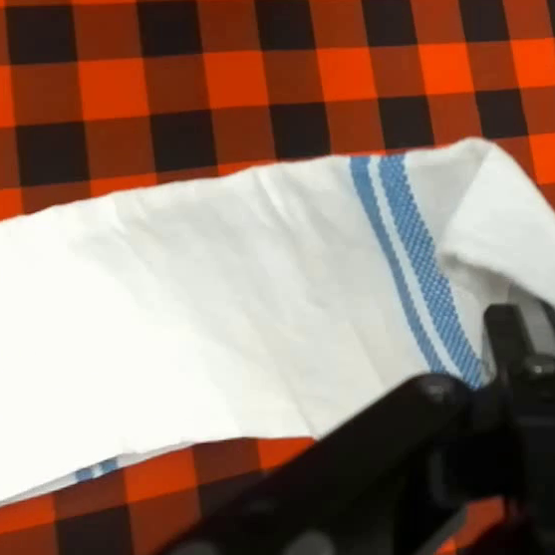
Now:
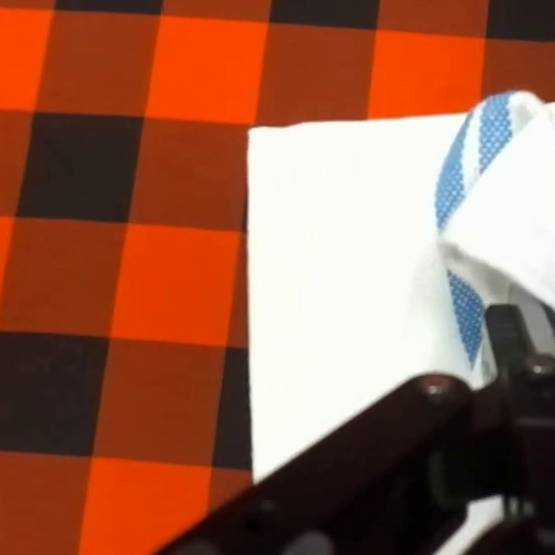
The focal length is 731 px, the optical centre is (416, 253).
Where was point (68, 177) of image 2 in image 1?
out of view
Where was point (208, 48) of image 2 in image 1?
out of view
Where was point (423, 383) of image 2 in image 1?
on the gripper
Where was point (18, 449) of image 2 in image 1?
out of view
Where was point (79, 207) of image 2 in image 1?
out of view
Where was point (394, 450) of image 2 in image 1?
on the gripper
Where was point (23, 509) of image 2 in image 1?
out of view
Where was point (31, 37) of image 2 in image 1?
out of view
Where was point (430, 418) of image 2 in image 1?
on the gripper
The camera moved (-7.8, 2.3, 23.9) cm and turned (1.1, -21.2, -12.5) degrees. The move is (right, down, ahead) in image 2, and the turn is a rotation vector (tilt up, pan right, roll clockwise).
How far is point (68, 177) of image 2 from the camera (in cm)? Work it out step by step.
Same point in image 1: out of view, so can't triangulate
Estimated depth ≈ 26.4 cm
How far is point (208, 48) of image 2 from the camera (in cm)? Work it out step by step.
Same point in image 1: out of view, so can't triangulate
Estimated depth ≈ 27.2 cm
